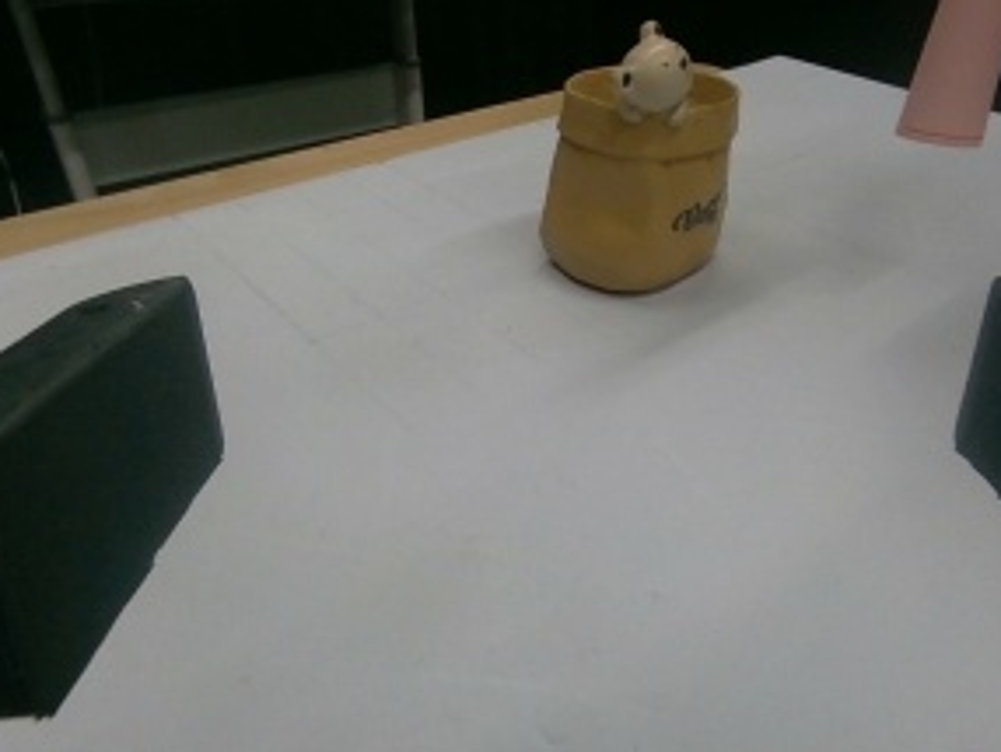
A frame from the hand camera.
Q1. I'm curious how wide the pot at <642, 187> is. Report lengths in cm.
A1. ~7.4 cm

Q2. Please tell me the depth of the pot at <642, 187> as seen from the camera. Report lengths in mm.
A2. ~301 mm

